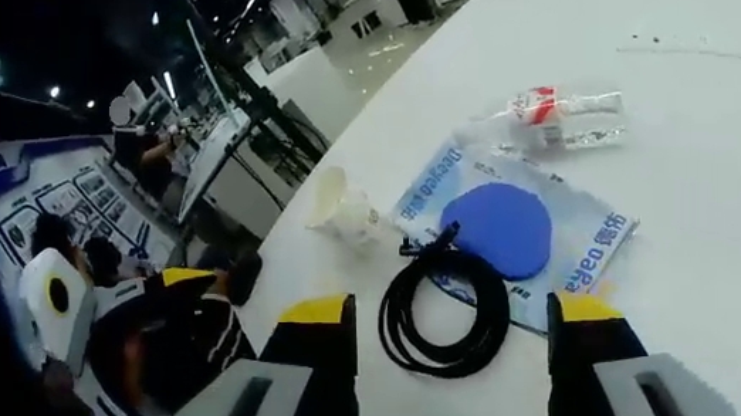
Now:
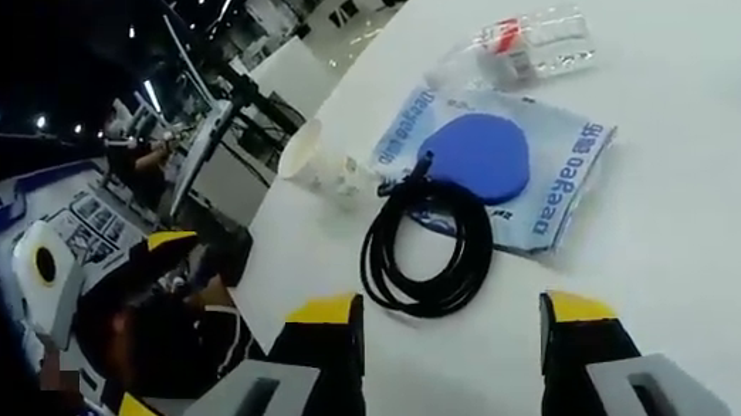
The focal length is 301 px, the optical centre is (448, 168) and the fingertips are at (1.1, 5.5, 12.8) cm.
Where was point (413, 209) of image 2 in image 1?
[434, 273]
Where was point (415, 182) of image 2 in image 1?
[439, 250]
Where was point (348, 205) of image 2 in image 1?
[366, 253]
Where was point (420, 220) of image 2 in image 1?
[441, 286]
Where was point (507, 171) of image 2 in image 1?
[528, 249]
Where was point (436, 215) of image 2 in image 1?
[456, 282]
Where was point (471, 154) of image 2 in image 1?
[496, 226]
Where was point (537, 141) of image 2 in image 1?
[560, 224]
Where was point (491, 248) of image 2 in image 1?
[508, 322]
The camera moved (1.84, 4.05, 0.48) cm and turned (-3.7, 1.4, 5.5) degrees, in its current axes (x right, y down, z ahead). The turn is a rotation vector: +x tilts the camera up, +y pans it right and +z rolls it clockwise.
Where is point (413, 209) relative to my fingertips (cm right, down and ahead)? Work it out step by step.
Same point in image 1: (434, 273)
Lens distortion: too large to triangulate
Depth by eye ≈ 24.1 cm
Right of the camera = (x - centre x) · depth / focal length = (413 - 448) · 24.1 / 301 = -2.8 cm
Down from the camera = (y - centre y) · depth / focal length = (209 - 168) · 24.1 / 301 = 3.3 cm
From the fingertips = (right, down, depth) - fingertips = (-2.8, 3.3, 24.1) - (1.1, 5.5, 12.8) = (-3.9, -2.2, 11.3) cm
Is that point where the fingertips would close? no
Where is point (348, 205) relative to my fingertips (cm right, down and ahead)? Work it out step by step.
Same point in image 1: (366, 253)
Lens distortion: too large to triangulate
Depth by eye ≈ 29.3 cm
Right of the camera ≈ -10.2 cm
Down from the camera ≈ 3.8 cm
From the fingertips = (right, down, depth) - fingertips = (-10.2, 3.8, 29.3) - (1.1, 5.5, 12.8) = (-11.3, -1.7, 16.5) cm
Is that point where the fingertips would close? no
